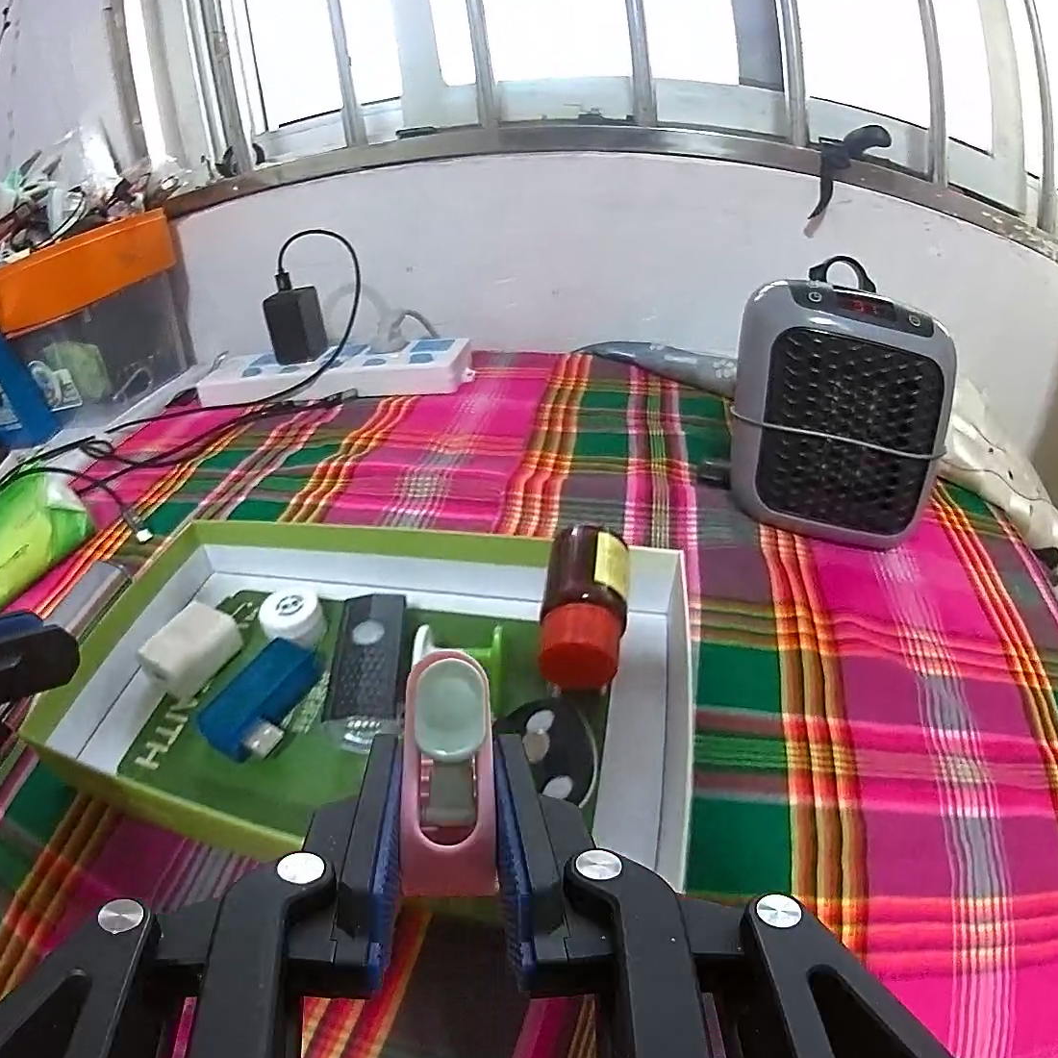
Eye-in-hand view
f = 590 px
Does the plaid cloth at column 912, row 759 have to move farther from or closer to the camera to get to the pink clip? closer
Imagine someone sliding the pink clip over to the plaid cloth at column 912, row 759. Right or left, in the image? right
For grasp planning: is the width of the pink clip less than 3.4 centimetres? yep
